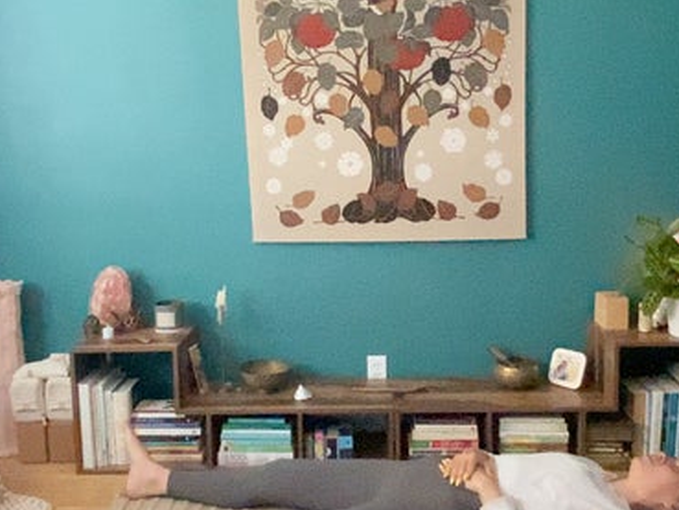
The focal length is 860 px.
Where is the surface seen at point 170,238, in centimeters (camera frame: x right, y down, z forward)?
(-66, -6, 332)

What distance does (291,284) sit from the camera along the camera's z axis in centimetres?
333

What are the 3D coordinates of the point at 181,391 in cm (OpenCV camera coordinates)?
(-57, 49, 307)

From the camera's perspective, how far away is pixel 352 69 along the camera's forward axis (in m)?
3.15

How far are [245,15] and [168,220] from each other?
0.83m

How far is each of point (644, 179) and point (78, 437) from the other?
2301 millimetres

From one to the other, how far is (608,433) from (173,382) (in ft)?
5.14

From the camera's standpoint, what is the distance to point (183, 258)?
10.9 ft

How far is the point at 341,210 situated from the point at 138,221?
79 cm

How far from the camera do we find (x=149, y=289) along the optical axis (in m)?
3.36

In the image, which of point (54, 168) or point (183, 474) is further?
point (54, 168)

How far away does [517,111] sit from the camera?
10.4 ft

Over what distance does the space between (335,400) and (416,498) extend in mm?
750

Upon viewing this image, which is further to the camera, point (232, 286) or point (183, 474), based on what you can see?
point (232, 286)

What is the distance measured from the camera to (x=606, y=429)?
3062 millimetres

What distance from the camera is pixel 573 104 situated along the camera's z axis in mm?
3173

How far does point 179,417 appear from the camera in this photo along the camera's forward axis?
312 cm

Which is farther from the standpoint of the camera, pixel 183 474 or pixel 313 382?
pixel 313 382

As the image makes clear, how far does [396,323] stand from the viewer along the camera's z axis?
3.34 m

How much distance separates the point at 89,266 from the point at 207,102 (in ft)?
2.61

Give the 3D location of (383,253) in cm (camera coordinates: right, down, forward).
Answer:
(17, -1, 329)
